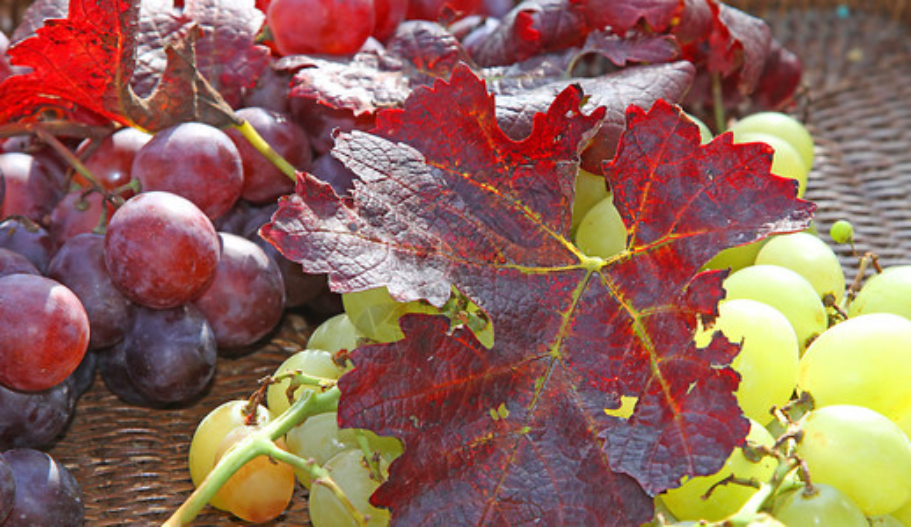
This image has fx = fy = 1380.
Relative to the camera, the green grape at (758, 355) sits at a depth of 239 millimetres.
The real width of the purple grape at (162, 357) is roughly 21 millimetres.
The green grape at (758, 355) has a width of 21 millimetres.
The camera sees the purple grape at (162, 357) at a depth of 265 millimetres.
